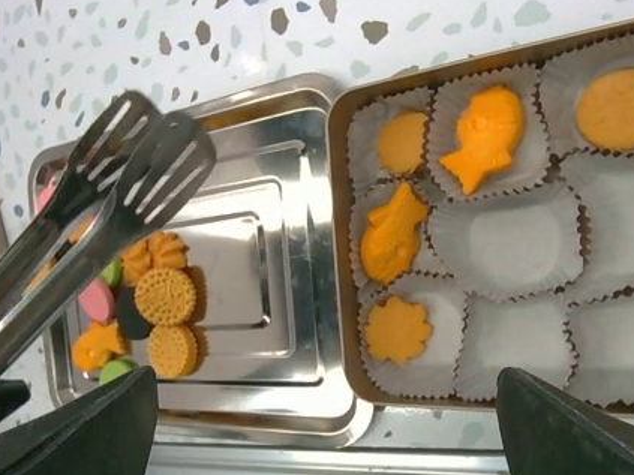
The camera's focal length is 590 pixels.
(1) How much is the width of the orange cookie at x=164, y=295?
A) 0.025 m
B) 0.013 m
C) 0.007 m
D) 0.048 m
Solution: D)
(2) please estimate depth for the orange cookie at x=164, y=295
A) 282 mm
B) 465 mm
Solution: B)
